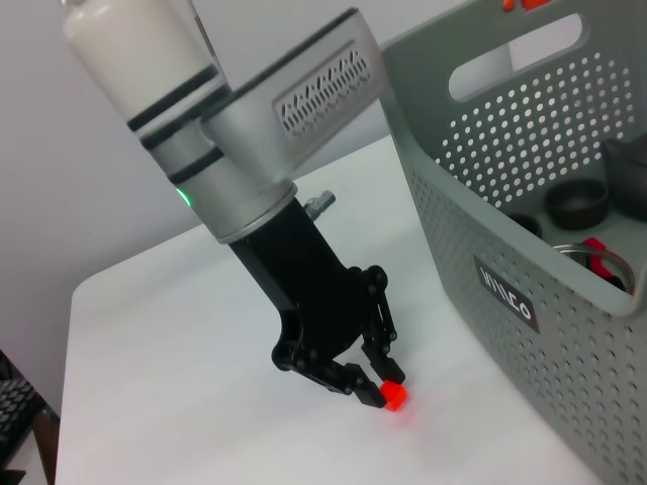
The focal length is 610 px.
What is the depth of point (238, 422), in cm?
45.5
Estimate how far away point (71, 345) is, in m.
0.627
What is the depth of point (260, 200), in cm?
31.8
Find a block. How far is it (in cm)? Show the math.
Pixel: (394, 395)
Endpoints: (390, 381), (399, 410)
Apparent size = √((399 − 390)² + (410 − 381)²) = 30 px
Actual size ≈ 2.1 cm
Distance = focal length × actual size ÷ apparent size = 610 × 2.1 ÷ 30 = 42.7 cm
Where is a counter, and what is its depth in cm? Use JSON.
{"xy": [183, 405], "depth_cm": 49.2}
